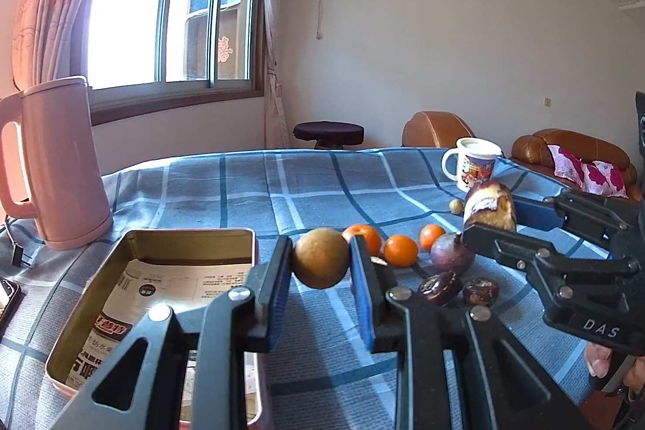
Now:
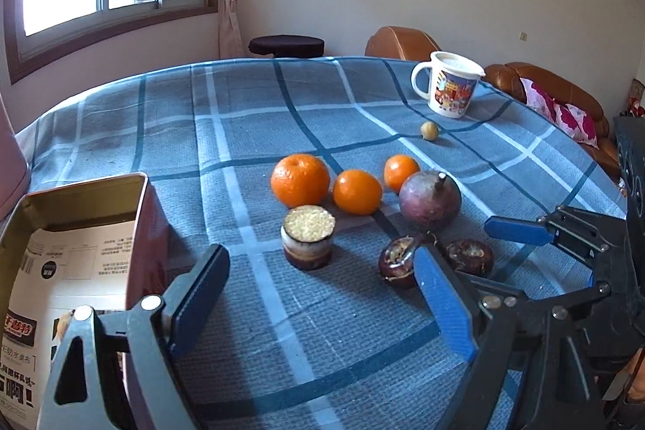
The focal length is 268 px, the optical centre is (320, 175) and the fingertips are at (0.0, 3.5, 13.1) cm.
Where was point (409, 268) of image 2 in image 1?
[437, 292]
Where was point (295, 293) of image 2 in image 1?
[359, 312]
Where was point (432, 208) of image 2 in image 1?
[453, 257]
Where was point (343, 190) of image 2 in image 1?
[391, 248]
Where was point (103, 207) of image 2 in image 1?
[200, 252]
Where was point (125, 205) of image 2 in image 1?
[222, 253]
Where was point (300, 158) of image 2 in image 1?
[360, 226]
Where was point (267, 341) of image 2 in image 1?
[341, 340]
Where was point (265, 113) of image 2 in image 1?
[326, 195]
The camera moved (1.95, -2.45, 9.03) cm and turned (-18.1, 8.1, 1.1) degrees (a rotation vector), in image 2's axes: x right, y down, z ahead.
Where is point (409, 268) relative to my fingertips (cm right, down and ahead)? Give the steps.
In image 1: (437, 292)
Lens distortion: too large to triangulate
Depth ~ 14.4 cm
Right of the camera ~ 5.3 cm
Down from the camera ~ 5.5 cm
Offset = (right, down, depth) - fingertips = (5.3, 5.5, 14.4) - (0.0, 3.5, 13.1) = (5.3, 2.0, 1.3) cm
Between the fingers? no
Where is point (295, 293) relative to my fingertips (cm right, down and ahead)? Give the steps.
In image 1: (359, 312)
Lens distortion: too large to triangulate
Depth ~ 15.5 cm
Right of the camera ~ -1.5 cm
Down from the camera ~ 7.3 cm
Offset = (right, down, depth) - fingertips = (-1.5, 7.3, 15.5) - (0.0, 3.5, 13.1) = (-1.5, 3.8, 2.4) cm
Between the fingers? no
